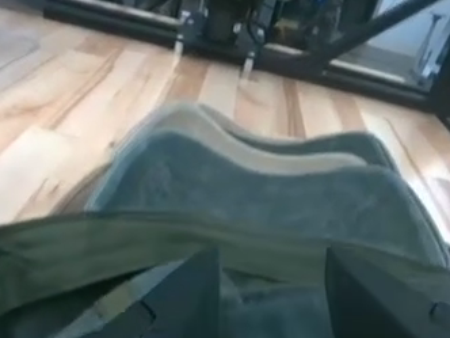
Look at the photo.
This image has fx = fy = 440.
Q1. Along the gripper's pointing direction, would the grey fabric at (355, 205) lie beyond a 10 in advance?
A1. nope

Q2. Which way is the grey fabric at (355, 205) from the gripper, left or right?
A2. The grey fabric at (355, 205)? right.

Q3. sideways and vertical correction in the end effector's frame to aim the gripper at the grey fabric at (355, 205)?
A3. It's 2.4 in right and 1.6 in down in the gripper's frame.

